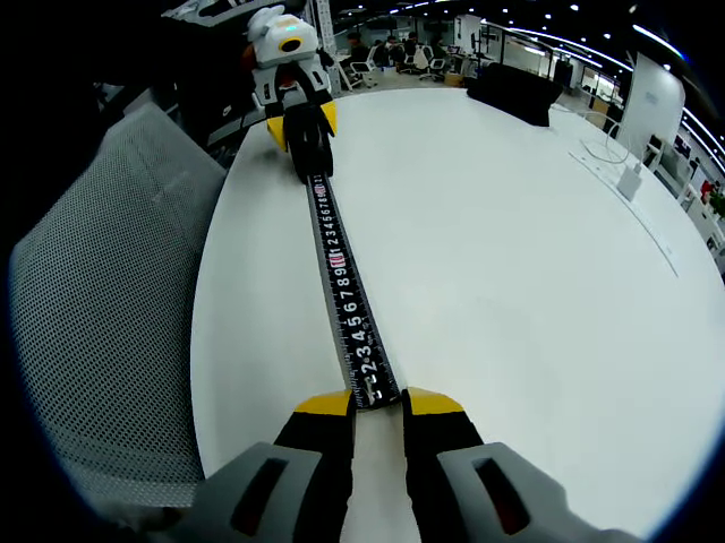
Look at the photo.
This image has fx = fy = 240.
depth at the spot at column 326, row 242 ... 181 millimetres.
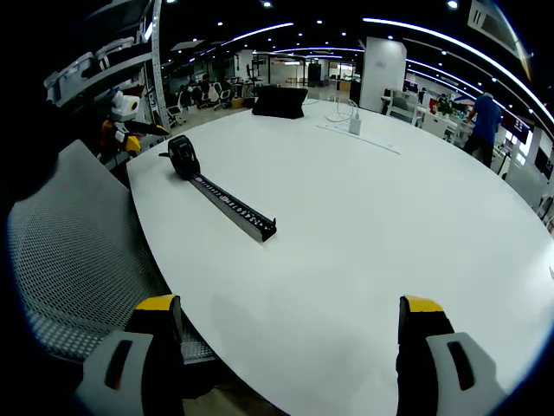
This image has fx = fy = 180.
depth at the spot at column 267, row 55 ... 4360 millimetres.
